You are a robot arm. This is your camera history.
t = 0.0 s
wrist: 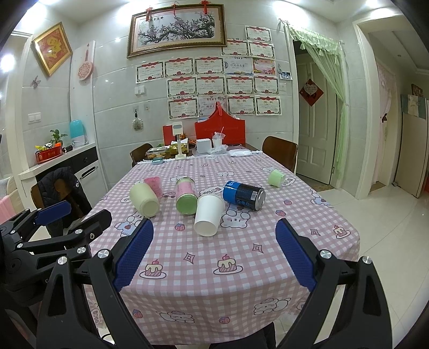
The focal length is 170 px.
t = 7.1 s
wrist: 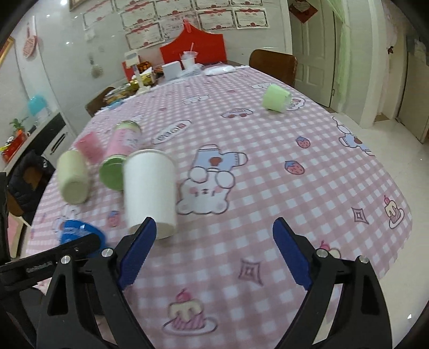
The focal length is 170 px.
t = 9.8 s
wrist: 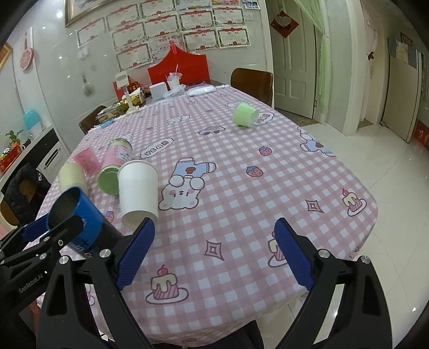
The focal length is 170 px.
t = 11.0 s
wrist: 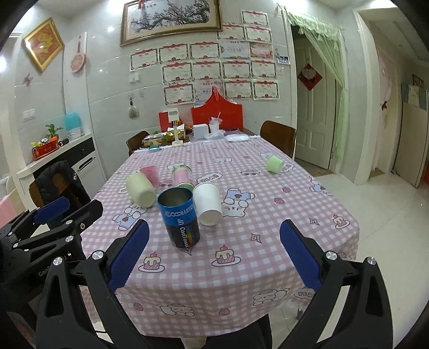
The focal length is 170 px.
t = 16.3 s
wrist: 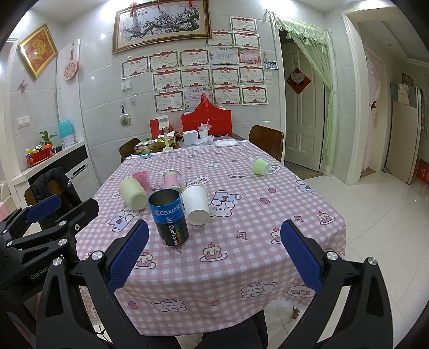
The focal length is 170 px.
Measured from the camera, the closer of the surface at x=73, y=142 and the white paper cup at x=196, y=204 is the white paper cup at x=196, y=204.
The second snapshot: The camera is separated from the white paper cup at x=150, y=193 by 16 cm.
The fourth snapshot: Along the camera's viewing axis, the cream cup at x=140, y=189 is 42 cm out.
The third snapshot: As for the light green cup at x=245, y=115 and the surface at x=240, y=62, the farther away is the surface at x=240, y=62.
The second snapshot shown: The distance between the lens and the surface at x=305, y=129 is 27 cm.
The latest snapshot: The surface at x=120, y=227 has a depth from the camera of 39 cm.
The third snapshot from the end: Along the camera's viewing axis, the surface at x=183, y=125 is 48 cm out.
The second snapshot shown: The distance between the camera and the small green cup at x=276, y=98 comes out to 29 cm.
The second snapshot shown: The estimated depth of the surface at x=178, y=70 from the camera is 74 cm.
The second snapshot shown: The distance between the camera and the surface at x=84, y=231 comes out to 13 cm.
